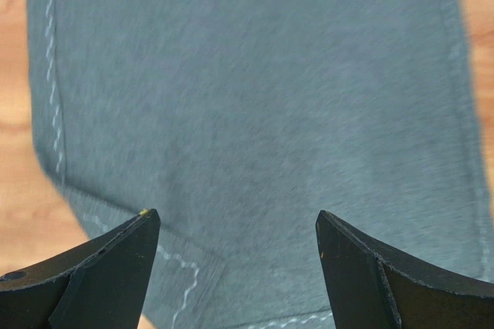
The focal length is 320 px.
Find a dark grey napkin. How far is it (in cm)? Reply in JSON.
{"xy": [242, 114], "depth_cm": 33.4}
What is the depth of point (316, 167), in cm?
34.4
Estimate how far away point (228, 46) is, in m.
0.337
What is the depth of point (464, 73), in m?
0.383
